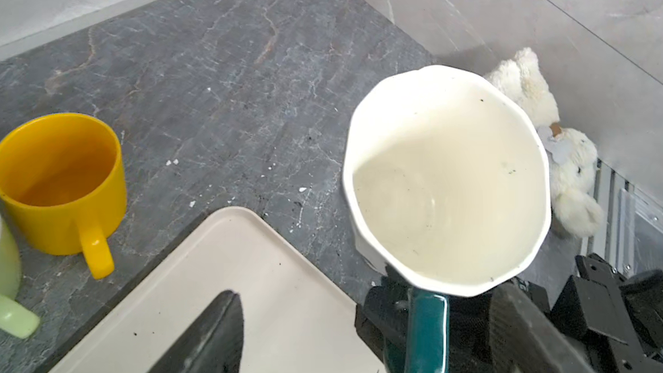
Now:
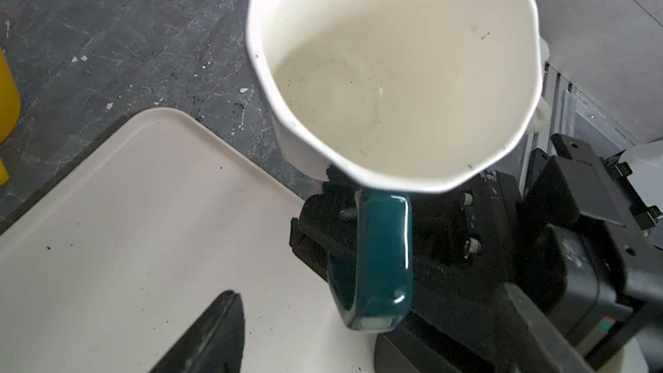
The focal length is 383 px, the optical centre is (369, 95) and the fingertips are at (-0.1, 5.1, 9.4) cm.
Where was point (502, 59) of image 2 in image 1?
[523, 193]
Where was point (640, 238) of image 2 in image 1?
[640, 356]
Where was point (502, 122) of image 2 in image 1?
[519, 245]
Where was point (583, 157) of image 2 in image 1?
[600, 279]
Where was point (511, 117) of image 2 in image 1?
[526, 242]
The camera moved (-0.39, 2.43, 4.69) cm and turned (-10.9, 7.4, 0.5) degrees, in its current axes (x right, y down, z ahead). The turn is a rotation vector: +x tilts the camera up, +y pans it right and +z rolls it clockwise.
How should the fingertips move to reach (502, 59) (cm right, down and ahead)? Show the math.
In image 1: (523, 193)
Lens distortion: small, but non-square pixels can throw off triangulation
Estimated depth ≈ 12.6 cm
Right of the camera = (x − centre x) × depth ÷ focal length = (502 − 369) × 12.6 ÷ 383 = 4.4 cm
Down from the camera = (y − centre y) × depth ÷ focal length = (59 − 95) × 12.6 ÷ 383 = -1.2 cm
From the fingertips = (right, down, depth) − fingertips = (4.4, -1.2, 12.6) − (-0.1, 5.1, 9.4) = (4.5, -6.3, 3.2) cm
Would the fingertips close on that exact spot? no
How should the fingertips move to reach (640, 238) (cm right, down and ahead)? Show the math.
In image 1: (640, 356)
Lens distortion: small
Corrected for the turn = (640, 356) rotated by (10.9, -7.4, -0.5) degrees = (552, 245)
Disparity in x = 552 − 640 = -88 px
Pixels from centre = 552 − 369 = 183 px
Depth = (focal length × move right − pixels from centre × move ahead) ÷ disparity = (383 × (-0.39) − 183 × 4.69) ÷ (-88) = (-149.37 − 858.27) ÷ (-88) = -1007.64 ÷ (-88) = 11.5 cm
Right of the camera ≈ 8.2 cm
Down from the camera ≈ 4.0 cm
From the fingertips = (right, down, depth) − fingertips = (8.2, 4.0, 11.5) − (-0.1, 5.1, 9.4) = (8.3, -1.1, 2.1) cm
Would the fingertips close on that exact spot? no
